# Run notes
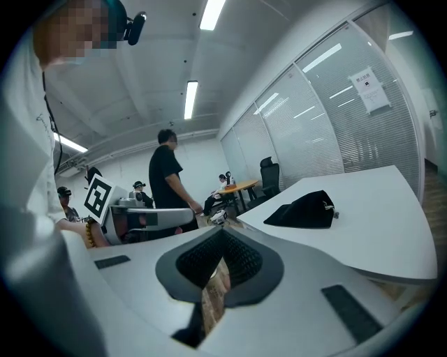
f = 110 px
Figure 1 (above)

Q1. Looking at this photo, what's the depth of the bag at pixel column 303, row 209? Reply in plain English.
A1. The bag at pixel column 303, row 209 sits about 1.3 feet away.

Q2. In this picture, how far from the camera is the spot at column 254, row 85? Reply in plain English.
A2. I'd say 5.7 feet.

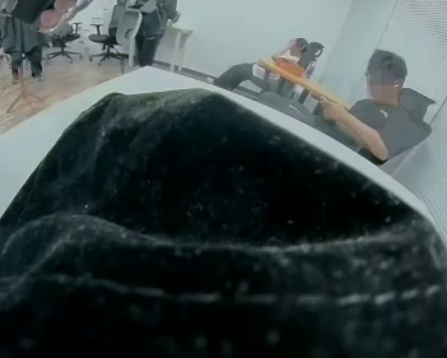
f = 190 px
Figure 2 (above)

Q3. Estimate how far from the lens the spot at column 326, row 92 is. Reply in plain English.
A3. I'd estimate 5.0 feet.

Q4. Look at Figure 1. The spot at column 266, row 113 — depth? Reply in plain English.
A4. I'd estimate 5.8 feet.

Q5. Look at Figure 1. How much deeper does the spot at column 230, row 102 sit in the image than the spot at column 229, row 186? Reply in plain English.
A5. Estimated 1.2 feet.

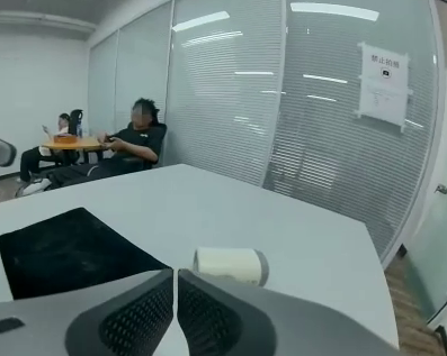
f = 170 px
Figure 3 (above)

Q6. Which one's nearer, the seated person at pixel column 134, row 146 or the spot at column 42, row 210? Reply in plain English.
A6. Closer: the spot at column 42, row 210

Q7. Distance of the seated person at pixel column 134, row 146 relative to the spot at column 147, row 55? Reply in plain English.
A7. Just about 3.9 feet.

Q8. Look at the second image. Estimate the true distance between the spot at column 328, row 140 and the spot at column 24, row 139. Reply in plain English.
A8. I'd say 2.0 feet.

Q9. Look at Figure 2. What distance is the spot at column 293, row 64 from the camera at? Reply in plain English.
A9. Approximately 5.0 feet.

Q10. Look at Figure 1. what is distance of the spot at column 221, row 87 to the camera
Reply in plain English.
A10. I'd say 8.2 feet.

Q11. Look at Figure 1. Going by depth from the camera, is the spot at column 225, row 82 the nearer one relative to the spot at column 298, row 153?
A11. no

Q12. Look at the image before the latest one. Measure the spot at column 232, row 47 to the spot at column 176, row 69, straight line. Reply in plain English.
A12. It's about 3.3 feet.

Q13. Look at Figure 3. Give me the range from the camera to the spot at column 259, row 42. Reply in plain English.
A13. Somewhere near 3.6 feet.

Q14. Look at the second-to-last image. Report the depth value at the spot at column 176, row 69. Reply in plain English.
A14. 10.0 feet or so.

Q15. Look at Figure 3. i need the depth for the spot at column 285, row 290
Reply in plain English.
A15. 0.9 feet from the camera.

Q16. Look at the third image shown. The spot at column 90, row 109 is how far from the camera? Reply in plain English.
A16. Depth: 7.8 feet.

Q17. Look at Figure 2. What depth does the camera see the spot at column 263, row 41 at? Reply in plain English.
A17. It's about 8.8 feet away.

